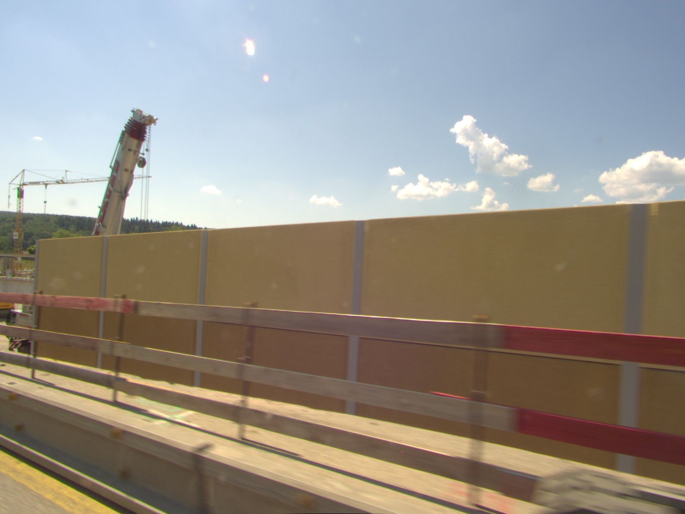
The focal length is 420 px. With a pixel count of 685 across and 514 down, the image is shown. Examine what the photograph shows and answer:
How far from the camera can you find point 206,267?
1179cm

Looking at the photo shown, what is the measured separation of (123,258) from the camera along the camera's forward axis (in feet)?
45.4

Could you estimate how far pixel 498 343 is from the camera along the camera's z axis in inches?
302

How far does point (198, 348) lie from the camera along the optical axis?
11794mm

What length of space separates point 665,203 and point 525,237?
6.59 ft

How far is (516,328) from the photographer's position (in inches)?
297

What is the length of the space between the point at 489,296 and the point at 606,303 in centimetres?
182

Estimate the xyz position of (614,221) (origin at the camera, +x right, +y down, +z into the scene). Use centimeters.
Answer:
(438, -55, 692)

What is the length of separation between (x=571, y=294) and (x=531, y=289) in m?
0.61

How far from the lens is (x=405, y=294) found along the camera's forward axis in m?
8.65

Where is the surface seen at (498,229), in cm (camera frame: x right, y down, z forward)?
(285, -48, 779)

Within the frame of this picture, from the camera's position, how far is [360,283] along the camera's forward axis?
9.23 m

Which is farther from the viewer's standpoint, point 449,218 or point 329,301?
point 329,301

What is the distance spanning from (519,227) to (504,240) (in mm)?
342

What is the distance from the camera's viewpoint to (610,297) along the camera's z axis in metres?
6.88

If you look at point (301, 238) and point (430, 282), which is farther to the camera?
point (301, 238)

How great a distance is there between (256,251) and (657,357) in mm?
8377

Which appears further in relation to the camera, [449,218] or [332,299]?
[332,299]

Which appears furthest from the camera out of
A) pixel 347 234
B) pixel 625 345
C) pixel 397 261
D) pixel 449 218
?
pixel 347 234

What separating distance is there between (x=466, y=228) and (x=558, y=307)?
2.06 meters

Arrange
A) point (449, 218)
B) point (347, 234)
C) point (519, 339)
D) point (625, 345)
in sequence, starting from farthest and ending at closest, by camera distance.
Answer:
1. point (347, 234)
2. point (449, 218)
3. point (519, 339)
4. point (625, 345)

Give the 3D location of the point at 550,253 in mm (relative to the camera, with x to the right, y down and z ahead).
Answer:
(3587, -54, 7346)

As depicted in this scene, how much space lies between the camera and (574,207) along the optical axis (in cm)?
719
